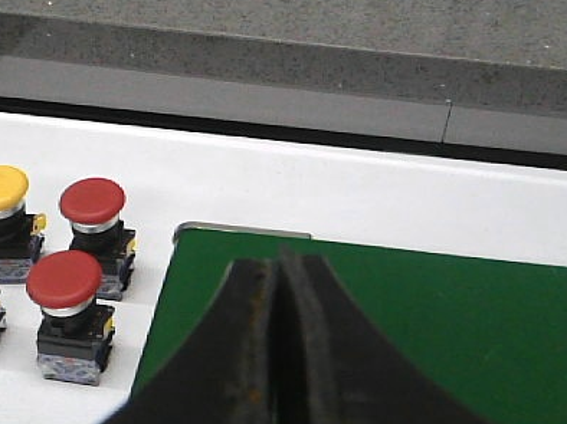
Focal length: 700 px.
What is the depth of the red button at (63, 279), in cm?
36.0
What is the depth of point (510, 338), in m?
0.357
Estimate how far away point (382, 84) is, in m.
0.548
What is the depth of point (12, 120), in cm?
60.3
